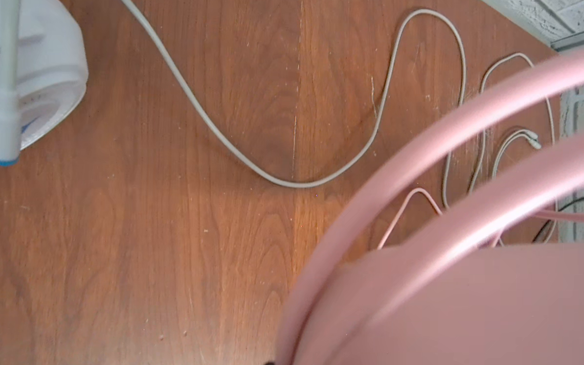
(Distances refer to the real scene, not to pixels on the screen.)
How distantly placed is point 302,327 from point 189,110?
207 millimetres

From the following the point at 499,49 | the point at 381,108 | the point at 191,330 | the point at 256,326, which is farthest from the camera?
the point at 499,49

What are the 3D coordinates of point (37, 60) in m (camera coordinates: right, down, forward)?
(-0.101, -0.045, 0.130)

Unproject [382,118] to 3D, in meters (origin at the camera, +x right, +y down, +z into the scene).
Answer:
(0.099, -0.065, 0.364)

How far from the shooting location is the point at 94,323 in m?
0.21

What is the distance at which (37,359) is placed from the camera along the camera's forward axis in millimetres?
196

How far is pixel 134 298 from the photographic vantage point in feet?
0.74

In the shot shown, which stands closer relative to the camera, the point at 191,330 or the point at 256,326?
the point at 191,330

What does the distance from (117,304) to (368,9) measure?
1.136 ft

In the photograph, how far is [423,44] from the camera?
405mm

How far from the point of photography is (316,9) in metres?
0.32

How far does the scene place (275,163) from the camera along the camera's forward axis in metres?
0.29

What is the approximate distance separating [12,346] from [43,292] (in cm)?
3.1

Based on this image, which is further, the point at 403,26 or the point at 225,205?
the point at 403,26

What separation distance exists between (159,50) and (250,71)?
2.86 inches

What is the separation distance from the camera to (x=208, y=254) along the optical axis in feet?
0.84

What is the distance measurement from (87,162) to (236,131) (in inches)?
4.22

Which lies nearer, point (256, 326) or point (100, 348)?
point (100, 348)

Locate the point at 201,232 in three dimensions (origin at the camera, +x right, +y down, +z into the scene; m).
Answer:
(-0.069, 0.036, 0.252)

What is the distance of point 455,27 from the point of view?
44.3 cm

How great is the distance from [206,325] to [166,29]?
0.686ft

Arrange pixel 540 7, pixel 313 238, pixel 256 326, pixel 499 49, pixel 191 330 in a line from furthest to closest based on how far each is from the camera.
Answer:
pixel 540 7 → pixel 499 49 → pixel 313 238 → pixel 256 326 → pixel 191 330

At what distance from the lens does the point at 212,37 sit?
26.0 cm
